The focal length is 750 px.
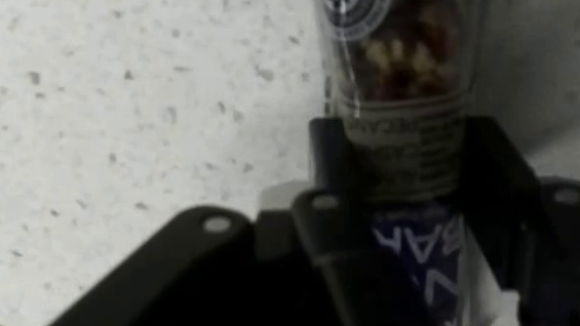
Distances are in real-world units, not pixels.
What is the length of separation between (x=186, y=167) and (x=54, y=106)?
0.034m

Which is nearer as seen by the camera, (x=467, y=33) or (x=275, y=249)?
(x=275, y=249)

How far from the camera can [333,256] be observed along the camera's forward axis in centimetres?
10.8

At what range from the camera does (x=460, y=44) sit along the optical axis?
14.6 cm

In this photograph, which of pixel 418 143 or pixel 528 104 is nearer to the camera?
pixel 418 143

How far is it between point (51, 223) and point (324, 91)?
3.06 inches

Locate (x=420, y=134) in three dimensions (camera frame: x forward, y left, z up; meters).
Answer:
(0.152, -0.026, 0.006)

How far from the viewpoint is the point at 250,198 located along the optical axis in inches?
7.36

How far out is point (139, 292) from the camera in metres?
0.105

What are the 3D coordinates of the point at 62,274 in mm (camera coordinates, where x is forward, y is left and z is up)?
(199, 60, -29)

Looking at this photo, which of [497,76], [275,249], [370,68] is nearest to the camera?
[275,249]

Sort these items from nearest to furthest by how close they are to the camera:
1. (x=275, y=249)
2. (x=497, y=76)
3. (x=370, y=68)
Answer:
1. (x=275, y=249)
2. (x=370, y=68)
3. (x=497, y=76)

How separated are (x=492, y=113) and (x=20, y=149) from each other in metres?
0.112

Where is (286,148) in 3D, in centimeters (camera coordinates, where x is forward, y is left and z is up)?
(18.0, 0.1, 0.4)

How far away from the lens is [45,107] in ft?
0.567

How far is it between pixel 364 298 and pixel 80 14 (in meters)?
0.098

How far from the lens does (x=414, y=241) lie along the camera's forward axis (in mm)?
161

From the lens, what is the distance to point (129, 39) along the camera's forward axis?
0.538 feet

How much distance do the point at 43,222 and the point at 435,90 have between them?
0.105 meters

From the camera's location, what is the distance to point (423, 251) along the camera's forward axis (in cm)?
16.2

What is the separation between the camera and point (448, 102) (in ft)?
0.493

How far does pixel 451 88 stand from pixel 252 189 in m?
0.059

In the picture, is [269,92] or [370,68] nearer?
[370,68]
